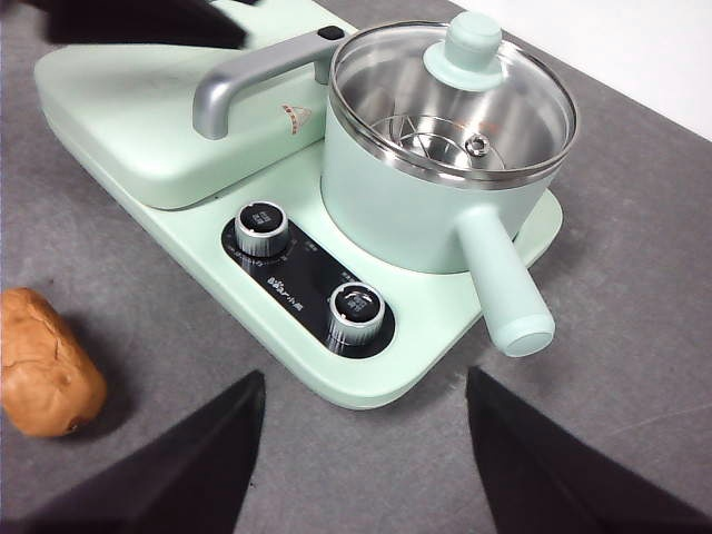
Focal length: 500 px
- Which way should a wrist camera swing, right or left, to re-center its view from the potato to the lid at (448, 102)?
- Right.
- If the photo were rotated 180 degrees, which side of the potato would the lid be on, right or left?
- Left.
